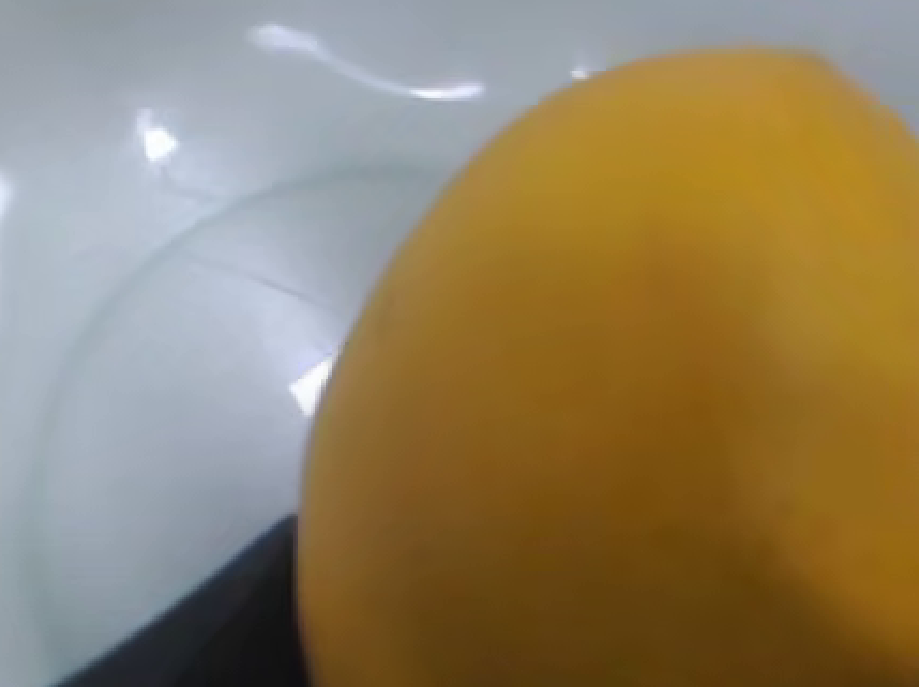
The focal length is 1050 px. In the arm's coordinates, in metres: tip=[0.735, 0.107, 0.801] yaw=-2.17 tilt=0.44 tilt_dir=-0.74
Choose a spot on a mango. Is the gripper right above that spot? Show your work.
Mango: at (648, 429)
Going straight down, the gripper lands at: (625, 584)
Offset right in the image ~ -0.001 m
Offset up in the image ~ 0.020 m
Image right, in the arm's axes = (cos(yaw), sin(yaw)) = (cos(-2.17), sin(-2.17)) = (-0.564, -0.826)
Image up, in the arm's axes = (-sin(yaw), cos(yaw)) = (0.826, -0.564)
Move = offset right * image right + offset up * image up = -0.001 * (-0.564, -0.826) + 0.020 * (0.826, -0.564) = (0.017, -0.010) m
New position = tip + move = (0.735, 0.107) + (0.017, -0.010) = (0.752, 0.097) m
Length of the move = sqrt(0.017**2 + (-0.010)**2) = 0.01972 m
Lined up (within 0.02 m)? 0.01972 < 0.02, so yes
